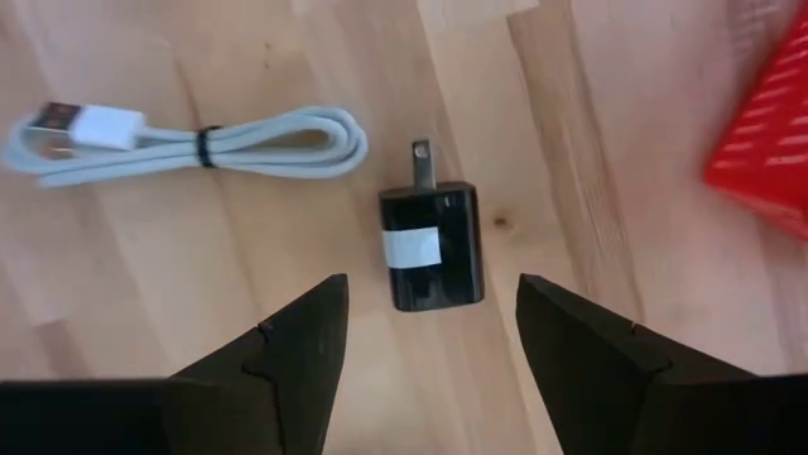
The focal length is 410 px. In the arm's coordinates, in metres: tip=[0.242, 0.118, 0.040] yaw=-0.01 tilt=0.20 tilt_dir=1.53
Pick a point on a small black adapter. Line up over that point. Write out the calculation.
Small black adapter: at (433, 247)
Where the gripper would land: (431, 261)
Gap right in the image ≈ 0.001 m
Gap up in the image ≈ 0.005 m
Image right, in the arm's axes = (cos(yaw), sin(yaw)) = (cos(-0.01), sin(-0.01)) = (1.000, -0.010)
Image up, in the arm's axes = (-sin(yaw), cos(yaw)) = (0.010, 1.000)
Move = gap right × image right + gap up × image up = 0.001 × (1.000, -0.010) + 0.005 × (0.010, 1.000) = (0.001, 0.005) m
New position = tip + move = (0.242, 0.118) + (0.001, 0.005) = (0.243, 0.123) m
Length of the move = √(0.001² + 0.005²) = 0.005 m
Lined up before moving (within 0.02 m)? 0.005 < 0.02, so yes
